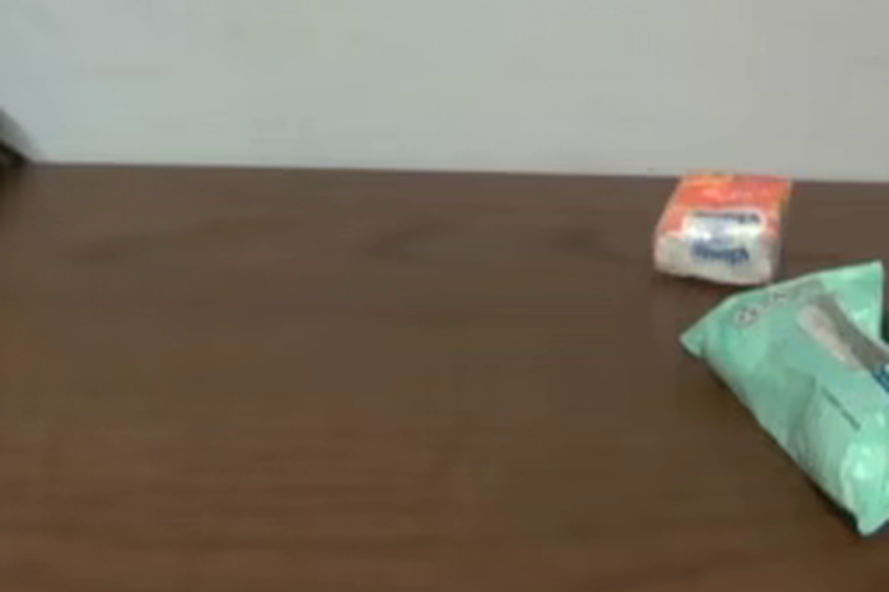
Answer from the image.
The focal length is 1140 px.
Considering only the image's vertical axis, the way the teal pouch lies from the small orange packet is down.
the way the teal pouch has to move sideways to be horizontally centred in the shot: left.
